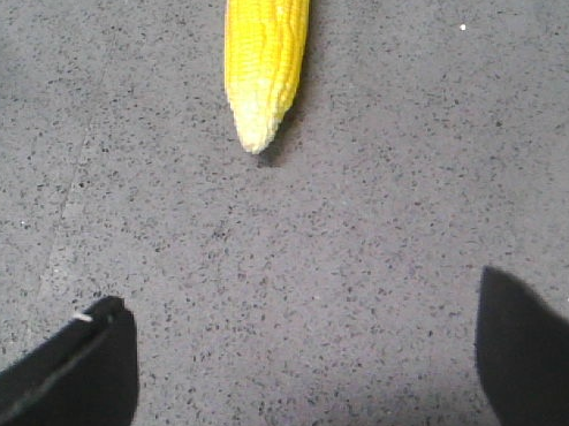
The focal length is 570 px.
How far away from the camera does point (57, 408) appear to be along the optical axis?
0.281ft

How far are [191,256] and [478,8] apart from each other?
0.25 m

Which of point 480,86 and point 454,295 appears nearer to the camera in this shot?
point 454,295

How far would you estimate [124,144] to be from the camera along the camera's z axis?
325 mm

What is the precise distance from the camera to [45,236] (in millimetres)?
297

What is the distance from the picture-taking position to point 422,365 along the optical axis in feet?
0.83

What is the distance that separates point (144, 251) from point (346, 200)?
0.11m

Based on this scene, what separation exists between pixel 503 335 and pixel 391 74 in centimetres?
26.1

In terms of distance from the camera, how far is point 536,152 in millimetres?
308

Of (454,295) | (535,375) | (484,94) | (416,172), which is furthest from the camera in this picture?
(484,94)

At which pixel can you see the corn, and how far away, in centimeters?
[266, 24], 30.9 centimeters

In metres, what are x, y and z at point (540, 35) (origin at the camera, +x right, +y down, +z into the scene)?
(0.162, -0.113, 0.352)

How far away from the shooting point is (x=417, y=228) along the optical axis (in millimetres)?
288

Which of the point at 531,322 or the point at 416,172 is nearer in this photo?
the point at 531,322

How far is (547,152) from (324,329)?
158 millimetres

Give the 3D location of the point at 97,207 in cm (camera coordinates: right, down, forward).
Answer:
(-9.9, -0.3, 30.4)

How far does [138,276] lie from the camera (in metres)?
0.28

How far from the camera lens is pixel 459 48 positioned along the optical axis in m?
0.35
